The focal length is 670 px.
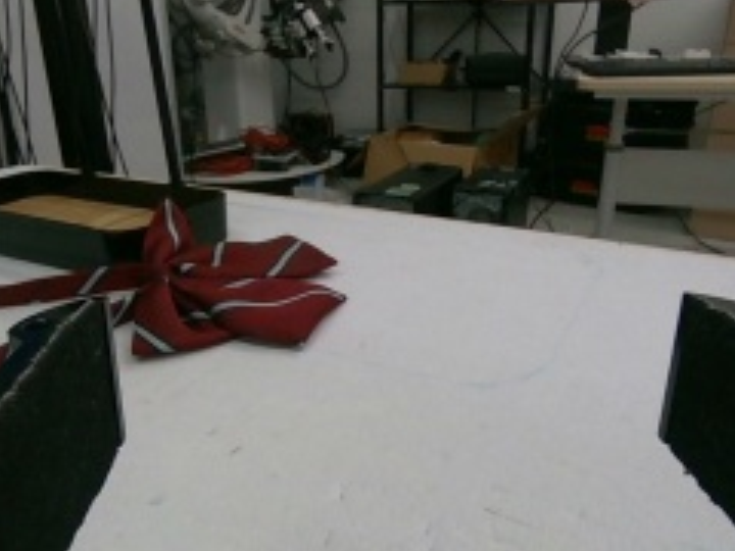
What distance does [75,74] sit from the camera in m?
1.366

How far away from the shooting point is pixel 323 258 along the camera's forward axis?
37.2cm

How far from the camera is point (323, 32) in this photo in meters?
3.022

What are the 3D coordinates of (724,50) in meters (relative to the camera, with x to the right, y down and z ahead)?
(1.120, -0.707, 2.202)

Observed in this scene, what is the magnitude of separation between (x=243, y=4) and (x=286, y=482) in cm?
301.3

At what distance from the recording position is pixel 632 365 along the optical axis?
0.275m

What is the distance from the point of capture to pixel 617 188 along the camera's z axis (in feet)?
5.938

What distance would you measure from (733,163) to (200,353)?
5.820 ft

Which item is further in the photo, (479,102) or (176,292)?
(479,102)

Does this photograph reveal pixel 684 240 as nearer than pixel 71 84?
No

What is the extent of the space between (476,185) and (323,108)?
1.906m

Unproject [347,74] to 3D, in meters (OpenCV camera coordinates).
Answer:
(-0.108, -1.021, 3.449)

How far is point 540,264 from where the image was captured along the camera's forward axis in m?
0.386

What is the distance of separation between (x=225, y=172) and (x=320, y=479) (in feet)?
9.494

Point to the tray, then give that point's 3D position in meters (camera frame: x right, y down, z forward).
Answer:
[50,228], at (-0.184, -0.028, 0.375)

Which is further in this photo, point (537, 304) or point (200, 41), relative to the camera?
point (200, 41)

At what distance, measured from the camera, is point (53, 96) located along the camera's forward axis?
138.7 centimetres

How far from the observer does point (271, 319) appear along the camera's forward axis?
0.968 ft
